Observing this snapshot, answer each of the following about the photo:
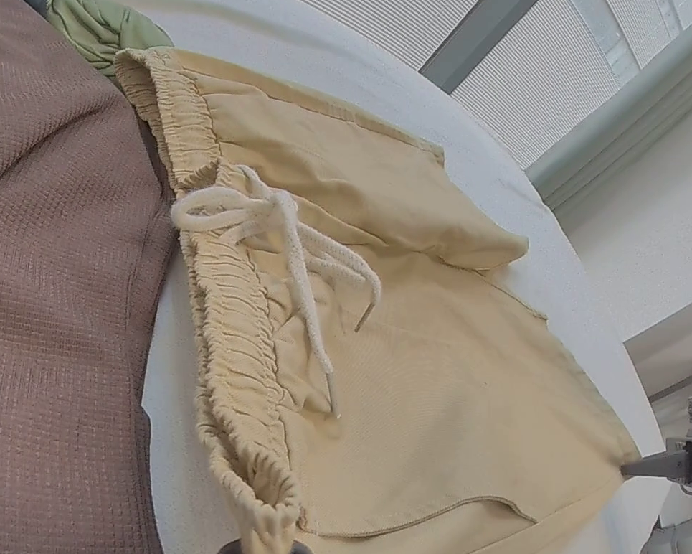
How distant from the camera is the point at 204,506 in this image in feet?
0.38

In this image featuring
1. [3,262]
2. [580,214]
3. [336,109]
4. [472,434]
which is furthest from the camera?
[580,214]

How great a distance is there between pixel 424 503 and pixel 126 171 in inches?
9.19

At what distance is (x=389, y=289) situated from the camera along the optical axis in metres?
0.26

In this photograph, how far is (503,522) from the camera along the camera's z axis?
0.20 m

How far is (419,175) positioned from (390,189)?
141 millimetres

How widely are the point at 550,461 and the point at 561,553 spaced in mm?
83

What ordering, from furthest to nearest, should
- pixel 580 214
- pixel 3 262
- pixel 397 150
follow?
pixel 580 214, pixel 397 150, pixel 3 262

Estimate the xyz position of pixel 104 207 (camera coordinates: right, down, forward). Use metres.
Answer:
(-0.108, -0.036, 0.148)

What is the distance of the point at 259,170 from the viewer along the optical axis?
20.4cm

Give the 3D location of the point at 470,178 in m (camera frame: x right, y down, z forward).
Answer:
(0.229, -0.181, 0.687)

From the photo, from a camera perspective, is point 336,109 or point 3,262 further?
point 336,109

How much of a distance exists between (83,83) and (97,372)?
0.537 ft

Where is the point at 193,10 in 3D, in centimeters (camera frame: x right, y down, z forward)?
(-17.6, -36.0, 41.8)

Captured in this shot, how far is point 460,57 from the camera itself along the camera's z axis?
137.0cm

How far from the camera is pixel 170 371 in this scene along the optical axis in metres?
0.14

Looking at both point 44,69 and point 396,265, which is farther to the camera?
point 396,265

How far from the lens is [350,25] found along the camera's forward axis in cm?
125.9

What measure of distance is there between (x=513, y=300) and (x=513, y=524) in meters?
0.28

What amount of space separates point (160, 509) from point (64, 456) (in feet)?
0.15

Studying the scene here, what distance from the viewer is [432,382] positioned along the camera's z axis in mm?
237

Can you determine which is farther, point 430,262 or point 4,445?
point 430,262

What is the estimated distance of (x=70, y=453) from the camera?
0.08m
